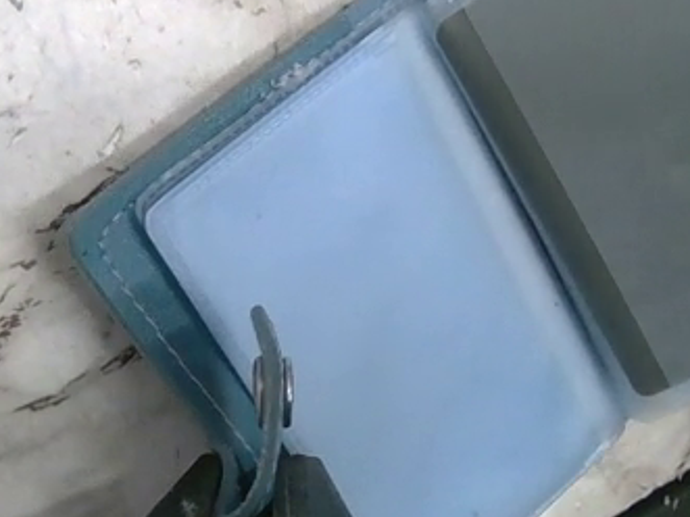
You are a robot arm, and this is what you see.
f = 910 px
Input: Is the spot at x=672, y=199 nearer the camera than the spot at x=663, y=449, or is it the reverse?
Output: The spot at x=672, y=199
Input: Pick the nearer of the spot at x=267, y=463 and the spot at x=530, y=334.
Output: The spot at x=267, y=463
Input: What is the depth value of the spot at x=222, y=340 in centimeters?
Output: 13.4 cm
